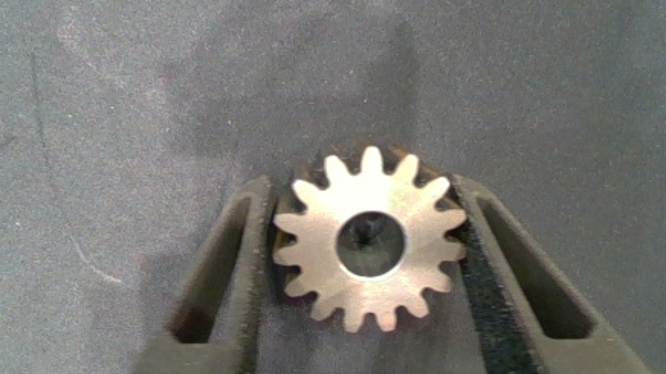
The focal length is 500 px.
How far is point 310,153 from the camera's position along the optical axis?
0.126 m

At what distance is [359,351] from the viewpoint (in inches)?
5.49

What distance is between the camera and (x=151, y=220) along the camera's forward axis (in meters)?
0.128

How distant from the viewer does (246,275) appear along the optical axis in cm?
8.5

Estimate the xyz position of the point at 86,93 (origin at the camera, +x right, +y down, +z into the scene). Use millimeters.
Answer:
(-61, -23, 121)

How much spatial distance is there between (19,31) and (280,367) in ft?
0.359

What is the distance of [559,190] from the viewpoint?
0.132m

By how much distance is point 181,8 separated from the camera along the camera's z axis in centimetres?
11.8

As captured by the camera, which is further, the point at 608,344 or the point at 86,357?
the point at 86,357

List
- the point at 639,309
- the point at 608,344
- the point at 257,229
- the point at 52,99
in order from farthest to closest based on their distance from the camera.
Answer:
the point at 639,309, the point at 52,99, the point at 257,229, the point at 608,344

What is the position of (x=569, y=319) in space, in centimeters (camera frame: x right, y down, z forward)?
(3.9, 2.2, 8.3)

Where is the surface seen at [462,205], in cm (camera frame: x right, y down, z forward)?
(2.8, 0.4, 10.9)

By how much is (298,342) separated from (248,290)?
62 mm

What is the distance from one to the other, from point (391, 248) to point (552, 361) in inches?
1.85

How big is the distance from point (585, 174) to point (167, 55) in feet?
0.362

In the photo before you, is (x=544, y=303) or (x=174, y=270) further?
(x=174, y=270)

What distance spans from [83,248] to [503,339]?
0.348 ft

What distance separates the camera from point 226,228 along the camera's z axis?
0.099 metres

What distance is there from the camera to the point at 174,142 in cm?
12.4

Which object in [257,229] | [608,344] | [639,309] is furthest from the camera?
[639,309]

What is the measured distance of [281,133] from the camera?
0.125 meters

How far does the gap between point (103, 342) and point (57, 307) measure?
0.016m
